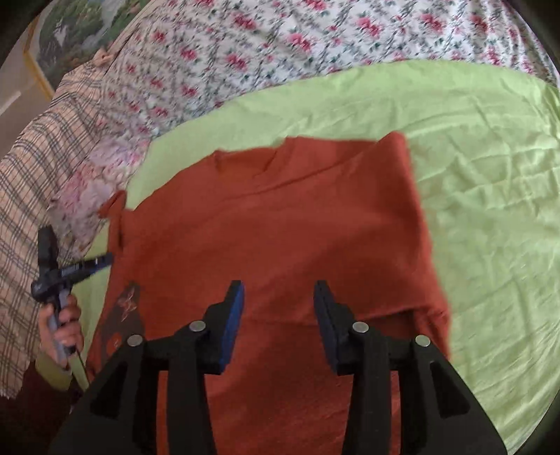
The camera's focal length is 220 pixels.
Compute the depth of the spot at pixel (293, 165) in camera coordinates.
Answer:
27.7 cm
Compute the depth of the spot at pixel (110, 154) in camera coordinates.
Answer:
52.7 cm
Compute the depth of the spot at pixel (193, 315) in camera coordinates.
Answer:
20.6 cm
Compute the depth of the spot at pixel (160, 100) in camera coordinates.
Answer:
45.4 cm
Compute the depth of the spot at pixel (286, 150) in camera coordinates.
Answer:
29.1 cm
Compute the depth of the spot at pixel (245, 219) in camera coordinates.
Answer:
25.5 cm
